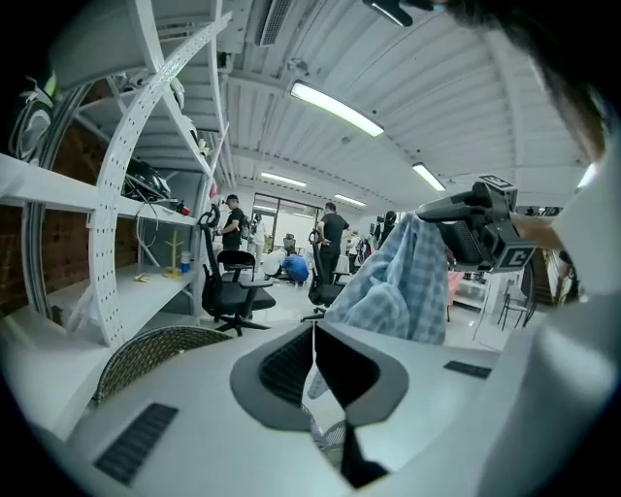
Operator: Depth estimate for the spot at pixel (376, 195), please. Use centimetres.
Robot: About 425 cm from the camera.
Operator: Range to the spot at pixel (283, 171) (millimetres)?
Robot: About 3730 mm from the camera.
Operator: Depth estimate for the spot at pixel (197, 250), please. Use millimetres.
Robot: It's 1076 mm away.
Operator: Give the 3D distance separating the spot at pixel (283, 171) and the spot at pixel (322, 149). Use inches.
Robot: Looks like 59 in.
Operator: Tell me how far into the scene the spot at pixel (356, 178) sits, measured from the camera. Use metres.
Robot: The camera is 3.53 m from the spot at pixel (356, 178).
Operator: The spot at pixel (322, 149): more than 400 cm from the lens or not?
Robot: Nope
